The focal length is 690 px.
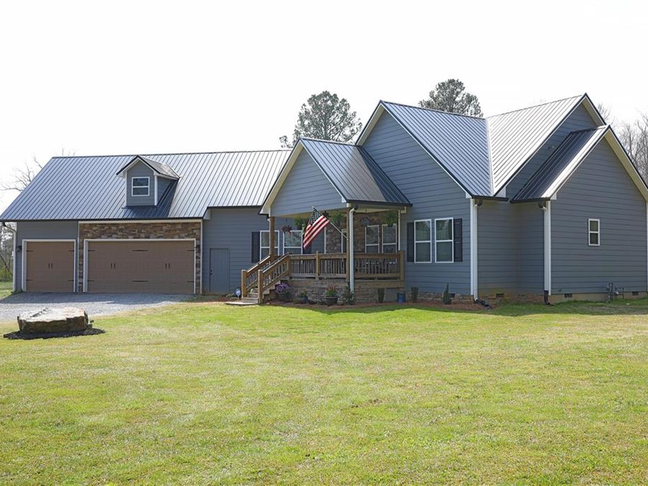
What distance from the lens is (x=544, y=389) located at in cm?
793

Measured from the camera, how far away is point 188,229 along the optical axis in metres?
27.5

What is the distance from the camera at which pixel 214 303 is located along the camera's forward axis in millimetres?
22114

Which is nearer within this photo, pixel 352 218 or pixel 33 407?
pixel 33 407

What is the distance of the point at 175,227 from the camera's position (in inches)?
1088

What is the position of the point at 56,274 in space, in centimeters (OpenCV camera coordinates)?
(-1108, 131, 2867)

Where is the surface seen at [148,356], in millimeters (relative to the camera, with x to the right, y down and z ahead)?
(-2758, 1788, 10860)

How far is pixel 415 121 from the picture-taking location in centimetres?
2297

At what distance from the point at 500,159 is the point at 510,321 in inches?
297

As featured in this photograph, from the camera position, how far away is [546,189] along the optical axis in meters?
19.8

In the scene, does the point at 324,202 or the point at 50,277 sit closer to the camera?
the point at 324,202

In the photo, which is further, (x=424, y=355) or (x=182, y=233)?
(x=182, y=233)

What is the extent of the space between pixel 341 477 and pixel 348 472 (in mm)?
119

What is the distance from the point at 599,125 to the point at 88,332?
1819 cm

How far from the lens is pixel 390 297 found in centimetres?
2160

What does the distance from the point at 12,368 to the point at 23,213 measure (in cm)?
2096

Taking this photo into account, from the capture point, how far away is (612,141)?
21.5m

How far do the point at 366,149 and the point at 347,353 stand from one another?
1413cm

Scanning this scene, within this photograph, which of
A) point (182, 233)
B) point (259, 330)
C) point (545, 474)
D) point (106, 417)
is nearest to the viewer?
point (545, 474)

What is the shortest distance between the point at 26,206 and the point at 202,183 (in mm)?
7439

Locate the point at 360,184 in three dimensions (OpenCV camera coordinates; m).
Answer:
(1.14, -1.84, 21.53)

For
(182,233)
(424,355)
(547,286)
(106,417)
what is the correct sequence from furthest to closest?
1. (182,233)
2. (547,286)
3. (424,355)
4. (106,417)

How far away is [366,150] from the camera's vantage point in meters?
24.1
